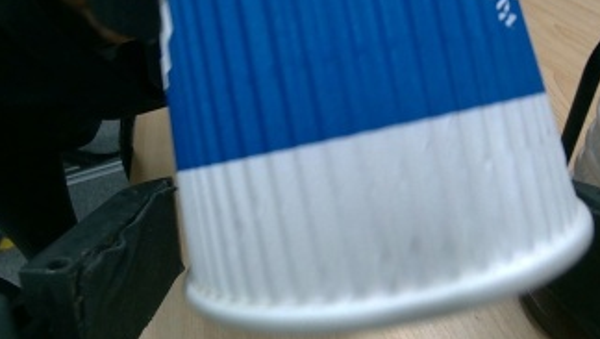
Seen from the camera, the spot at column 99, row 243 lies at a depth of 6.5 cm.
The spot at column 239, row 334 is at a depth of 21.4 cm.
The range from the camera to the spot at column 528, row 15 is 40.3 cm.
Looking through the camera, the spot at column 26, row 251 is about 45.7 cm away.
